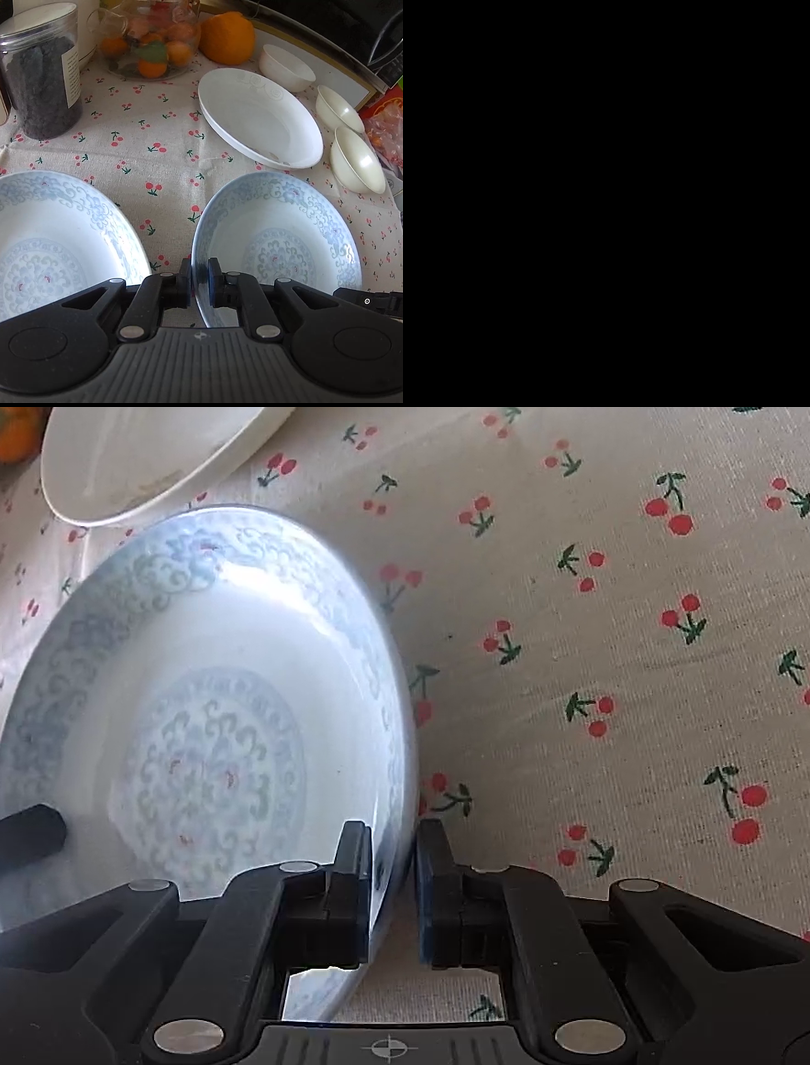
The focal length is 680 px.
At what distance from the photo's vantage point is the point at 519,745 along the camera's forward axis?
16.9cm

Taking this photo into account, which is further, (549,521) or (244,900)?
(549,521)

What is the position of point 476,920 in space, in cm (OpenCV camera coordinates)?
(1.0, 2.6, 9.4)

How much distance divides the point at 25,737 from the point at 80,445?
0.157 meters

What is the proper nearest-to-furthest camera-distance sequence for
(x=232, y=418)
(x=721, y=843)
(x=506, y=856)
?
(x=721, y=843) → (x=506, y=856) → (x=232, y=418)

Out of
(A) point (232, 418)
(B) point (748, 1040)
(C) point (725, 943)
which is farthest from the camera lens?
(A) point (232, 418)

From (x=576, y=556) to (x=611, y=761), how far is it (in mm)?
55

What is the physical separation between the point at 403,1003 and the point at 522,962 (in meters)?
0.104

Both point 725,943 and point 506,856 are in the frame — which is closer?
point 725,943

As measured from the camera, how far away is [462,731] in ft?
0.579

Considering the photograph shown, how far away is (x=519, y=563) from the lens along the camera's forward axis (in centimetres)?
17.9

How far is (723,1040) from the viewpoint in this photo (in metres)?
0.056

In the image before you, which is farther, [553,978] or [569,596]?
[569,596]

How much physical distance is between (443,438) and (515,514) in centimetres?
4.0

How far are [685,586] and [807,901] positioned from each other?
0.265ft

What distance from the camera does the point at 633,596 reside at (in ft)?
0.533

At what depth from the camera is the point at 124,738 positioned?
0.676 ft

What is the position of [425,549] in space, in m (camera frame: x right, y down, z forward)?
(0.006, -0.054, 0.194)

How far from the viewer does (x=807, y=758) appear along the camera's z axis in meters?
0.135

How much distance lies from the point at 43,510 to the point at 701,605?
0.313m

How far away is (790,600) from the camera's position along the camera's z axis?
14.3cm

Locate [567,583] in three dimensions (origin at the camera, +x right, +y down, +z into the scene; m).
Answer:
(0.042, -0.039, 0.171)

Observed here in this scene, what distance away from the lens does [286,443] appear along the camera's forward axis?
23.3 cm
